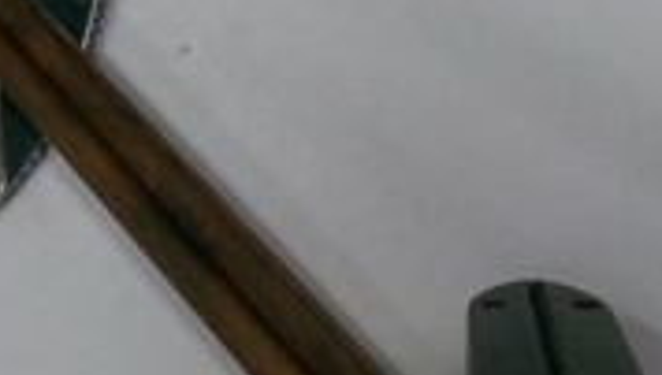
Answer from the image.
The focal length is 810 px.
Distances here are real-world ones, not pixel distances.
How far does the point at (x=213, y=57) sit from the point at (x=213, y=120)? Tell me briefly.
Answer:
About 1.1 cm.
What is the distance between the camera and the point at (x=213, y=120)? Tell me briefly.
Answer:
Maybe 13.1 cm.
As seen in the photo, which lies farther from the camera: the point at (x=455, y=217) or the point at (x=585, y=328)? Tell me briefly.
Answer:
The point at (x=455, y=217) is further away.
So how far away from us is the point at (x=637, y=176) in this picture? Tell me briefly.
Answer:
It's about 12.0 cm away.
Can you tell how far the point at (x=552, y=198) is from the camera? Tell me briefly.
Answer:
12.1 cm from the camera.
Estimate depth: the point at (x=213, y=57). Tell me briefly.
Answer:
13.6 cm, roughly.
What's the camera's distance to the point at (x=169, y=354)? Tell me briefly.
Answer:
The camera is 11.7 cm from the point at (x=169, y=354).
